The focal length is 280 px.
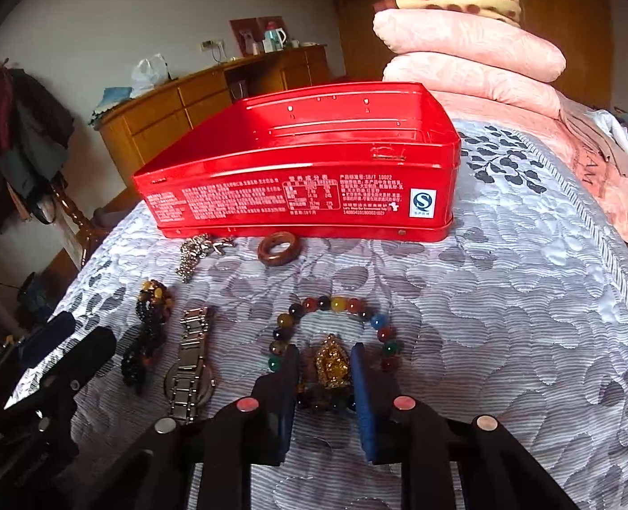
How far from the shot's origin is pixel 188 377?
117 mm

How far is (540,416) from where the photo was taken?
75 mm

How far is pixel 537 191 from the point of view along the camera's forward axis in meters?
0.20

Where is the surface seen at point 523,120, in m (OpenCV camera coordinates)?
(0.588, -0.409, 0.546)

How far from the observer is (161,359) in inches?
5.36

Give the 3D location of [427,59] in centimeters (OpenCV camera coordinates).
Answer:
(36.1, -66.4, 68.9)

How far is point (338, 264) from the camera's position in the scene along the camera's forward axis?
16.9cm

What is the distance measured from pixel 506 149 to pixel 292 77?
7.724 ft

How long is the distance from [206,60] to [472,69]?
205.0cm

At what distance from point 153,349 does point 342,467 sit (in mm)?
121

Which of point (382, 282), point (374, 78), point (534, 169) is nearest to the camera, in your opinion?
point (382, 282)

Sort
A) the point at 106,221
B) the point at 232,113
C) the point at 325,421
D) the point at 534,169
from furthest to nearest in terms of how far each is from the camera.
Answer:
the point at 106,221 > the point at 232,113 > the point at 534,169 > the point at 325,421

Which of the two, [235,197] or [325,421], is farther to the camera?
[235,197]

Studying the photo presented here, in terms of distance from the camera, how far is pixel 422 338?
122 millimetres

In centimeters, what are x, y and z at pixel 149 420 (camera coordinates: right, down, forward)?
(-9.0, 8.5, 10.8)

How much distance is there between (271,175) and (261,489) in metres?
0.17

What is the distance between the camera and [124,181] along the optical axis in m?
1.54

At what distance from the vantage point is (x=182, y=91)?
4.293ft

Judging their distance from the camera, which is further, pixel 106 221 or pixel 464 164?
pixel 106 221

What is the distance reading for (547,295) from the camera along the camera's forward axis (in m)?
0.12

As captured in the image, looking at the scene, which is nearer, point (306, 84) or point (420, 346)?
point (420, 346)

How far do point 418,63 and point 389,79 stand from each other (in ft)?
0.42

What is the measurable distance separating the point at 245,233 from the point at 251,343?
0.09 m
